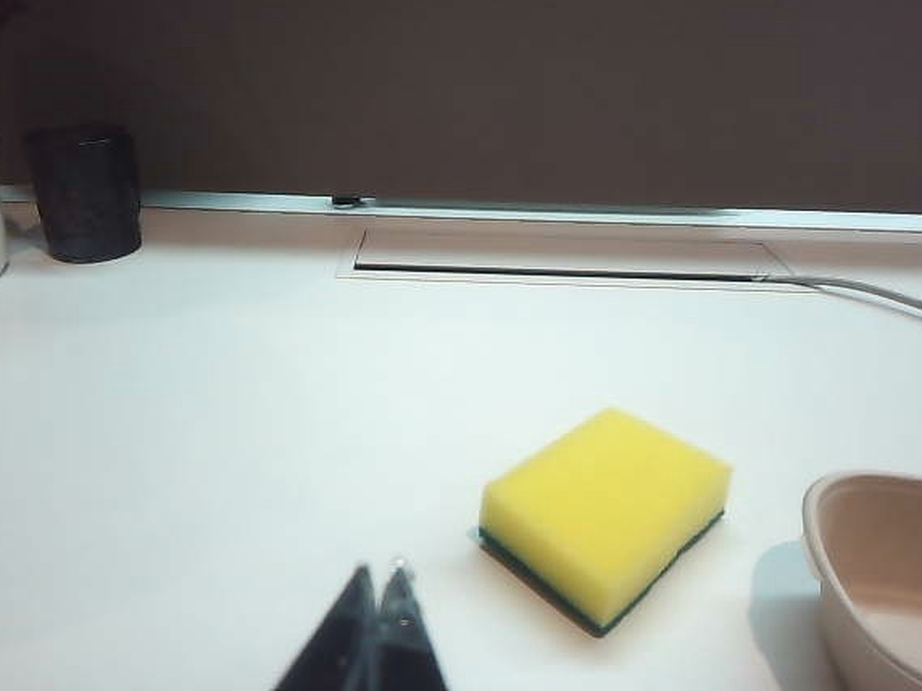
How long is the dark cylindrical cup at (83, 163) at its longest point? 110mm
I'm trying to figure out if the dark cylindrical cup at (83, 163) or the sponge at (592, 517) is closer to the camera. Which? the sponge
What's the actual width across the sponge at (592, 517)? 72mm
